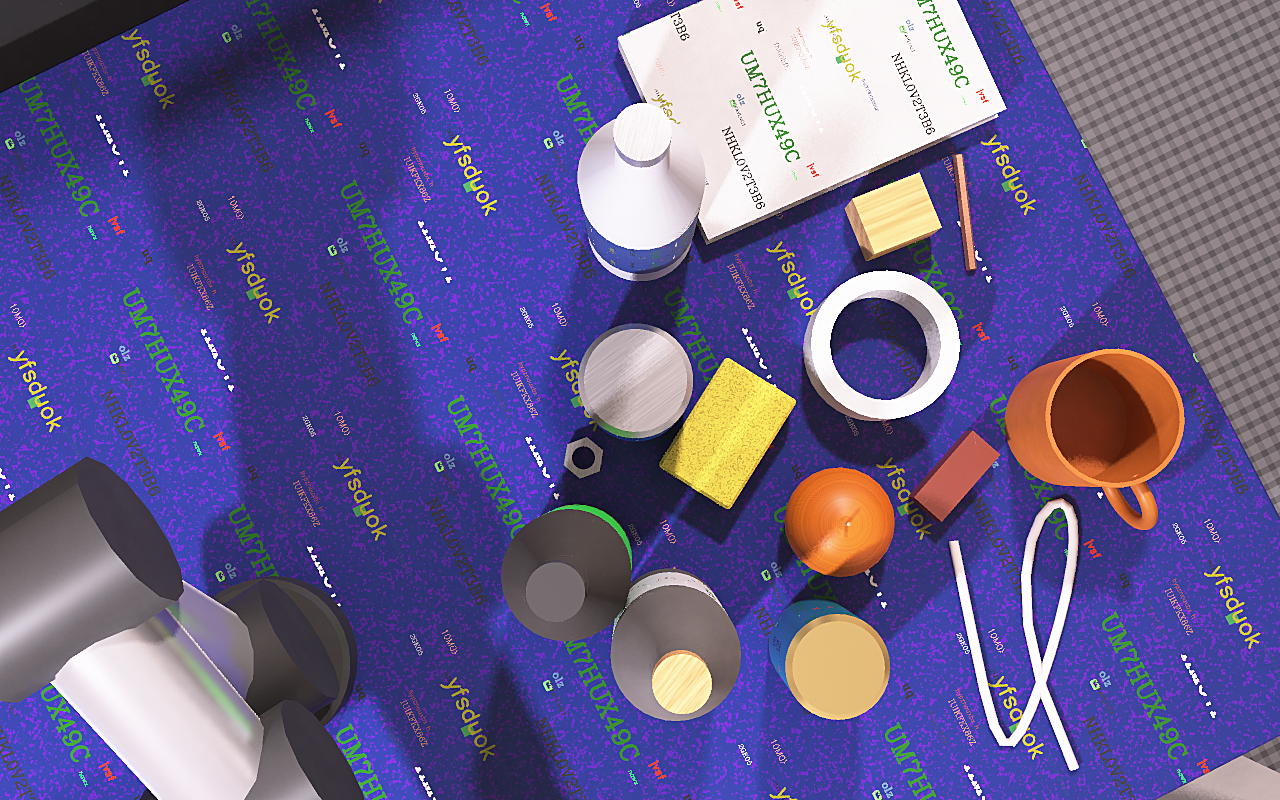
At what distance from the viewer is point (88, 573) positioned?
0.723 m

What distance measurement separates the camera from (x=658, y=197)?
0.827m

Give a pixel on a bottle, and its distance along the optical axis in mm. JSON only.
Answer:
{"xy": [568, 572], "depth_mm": 740}

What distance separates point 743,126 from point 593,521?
33.4cm

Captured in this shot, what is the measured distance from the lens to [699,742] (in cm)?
103.4

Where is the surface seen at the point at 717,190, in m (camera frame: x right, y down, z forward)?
(0.054, -0.147, 1.029)

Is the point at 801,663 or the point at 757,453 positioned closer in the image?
the point at 801,663

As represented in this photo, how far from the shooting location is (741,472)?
1.006 m

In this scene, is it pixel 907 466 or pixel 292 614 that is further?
pixel 907 466

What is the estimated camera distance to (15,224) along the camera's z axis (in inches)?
41.36

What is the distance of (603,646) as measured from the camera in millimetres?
1037

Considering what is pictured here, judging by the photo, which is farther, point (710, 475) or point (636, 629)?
point (710, 475)

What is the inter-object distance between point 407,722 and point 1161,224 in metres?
1.164

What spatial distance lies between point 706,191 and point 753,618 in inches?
11.95

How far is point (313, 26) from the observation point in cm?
105.8

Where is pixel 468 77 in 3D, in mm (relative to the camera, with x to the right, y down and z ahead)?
(-124, -233, 1057)

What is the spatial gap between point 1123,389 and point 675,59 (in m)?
0.392

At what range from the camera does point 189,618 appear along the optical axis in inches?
32.47
